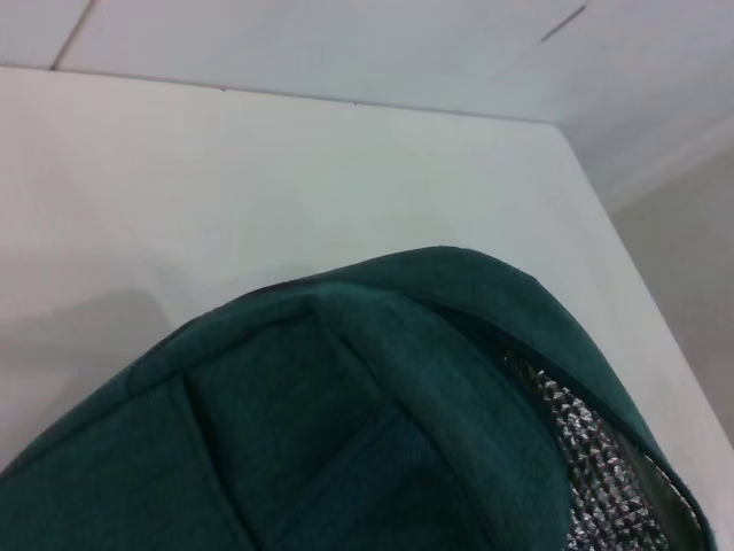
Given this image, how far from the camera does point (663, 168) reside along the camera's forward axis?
1.385 m

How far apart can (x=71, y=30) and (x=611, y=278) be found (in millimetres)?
591

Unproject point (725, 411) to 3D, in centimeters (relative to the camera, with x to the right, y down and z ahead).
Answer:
(85.4, 30.9, 165.0)

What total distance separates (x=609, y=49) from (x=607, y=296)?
9.65 inches

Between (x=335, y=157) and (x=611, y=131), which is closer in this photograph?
(x=335, y=157)

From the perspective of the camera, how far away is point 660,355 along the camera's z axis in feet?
2.470

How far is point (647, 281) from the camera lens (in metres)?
1.683

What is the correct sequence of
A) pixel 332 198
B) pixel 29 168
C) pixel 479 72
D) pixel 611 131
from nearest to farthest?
pixel 29 168
pixel 332 198
pixel 479 72
pixel 611 131

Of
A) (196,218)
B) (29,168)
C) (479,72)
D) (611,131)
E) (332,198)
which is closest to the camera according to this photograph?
(29,168)

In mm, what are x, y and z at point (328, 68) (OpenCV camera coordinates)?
(-22, -150, 496)

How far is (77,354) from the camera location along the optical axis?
315 millimetres

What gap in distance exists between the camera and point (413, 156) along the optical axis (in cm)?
58.9

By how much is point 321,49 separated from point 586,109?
0.466 meters

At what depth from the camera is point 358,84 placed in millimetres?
536

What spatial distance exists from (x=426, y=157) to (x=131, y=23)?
29.2 cm

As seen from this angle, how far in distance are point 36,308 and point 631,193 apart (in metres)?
1.416

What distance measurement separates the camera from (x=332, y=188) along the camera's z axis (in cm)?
49.4

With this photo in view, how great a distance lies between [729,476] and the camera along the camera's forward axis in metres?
0.740

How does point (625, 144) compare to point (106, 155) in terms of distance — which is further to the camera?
point (625, 144)

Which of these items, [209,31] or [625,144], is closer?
[209,31]

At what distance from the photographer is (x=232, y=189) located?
0.426 meters

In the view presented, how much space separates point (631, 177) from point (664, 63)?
57.6cm

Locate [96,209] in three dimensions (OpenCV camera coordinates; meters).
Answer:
(-0.133, -0.035, 0.355)
